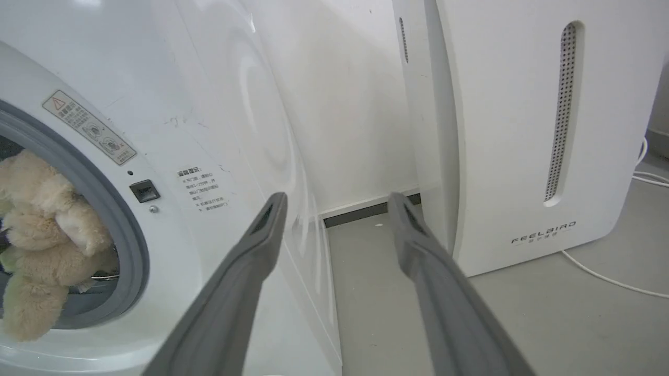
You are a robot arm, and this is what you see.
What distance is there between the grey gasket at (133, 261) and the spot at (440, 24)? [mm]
Around 506 mm.

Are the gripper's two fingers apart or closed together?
The two fingers are apart, with a gap between them.

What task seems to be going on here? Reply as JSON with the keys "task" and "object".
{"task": "loading or unloading a washing machine", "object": "fluffy beige item"}

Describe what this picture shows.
Two grey gripper fingers reach toward the gap between a white front-loading washing machine with fluffy beige material in its opening and a white appliance with a vertical perforated slot, standing on a grey floor.

